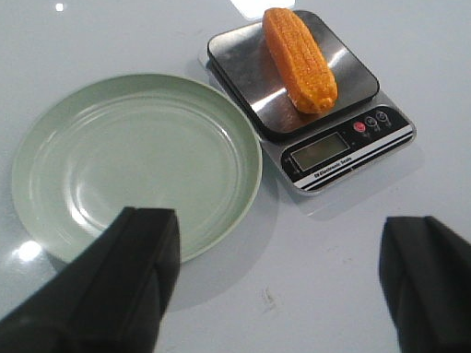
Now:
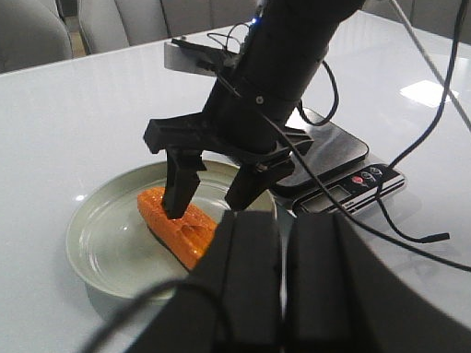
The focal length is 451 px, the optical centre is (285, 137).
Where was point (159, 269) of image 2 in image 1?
hidden
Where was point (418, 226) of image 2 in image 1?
[414, 188]
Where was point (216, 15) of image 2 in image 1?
out of view
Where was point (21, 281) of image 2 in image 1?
out of view
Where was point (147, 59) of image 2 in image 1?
out of view
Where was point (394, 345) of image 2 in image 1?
on the gripper
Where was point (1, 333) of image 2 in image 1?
out of view
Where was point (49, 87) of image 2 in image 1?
out of view
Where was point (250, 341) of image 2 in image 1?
on the gripper
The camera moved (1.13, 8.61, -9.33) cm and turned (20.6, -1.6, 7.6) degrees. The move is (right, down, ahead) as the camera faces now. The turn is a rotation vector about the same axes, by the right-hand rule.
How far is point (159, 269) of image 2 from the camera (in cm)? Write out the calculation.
Match in image 1: hidden, so can't triangulate
Estimated depth ≈ 40.7 cm
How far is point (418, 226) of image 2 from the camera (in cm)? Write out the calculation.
Match in image 1: (414, 188)
Lens distortion: small
Corrected for the turn = (414, 188) rotated by (-20.6, 1.6, -7.6) degrees = (461, 346)
Disparity in y = 346 − 226 = 120 px
Pixels from centre = 346 − 137 = 209 px
Depth = (focal length × move down − pixels from centre × move ahead) / disparity = (451 × 8.61 − 209 × (-9.33)) / 120 = (3883.11 − (-1949.97)) / 120 = 5833.08 / 120 = 48.6 cm
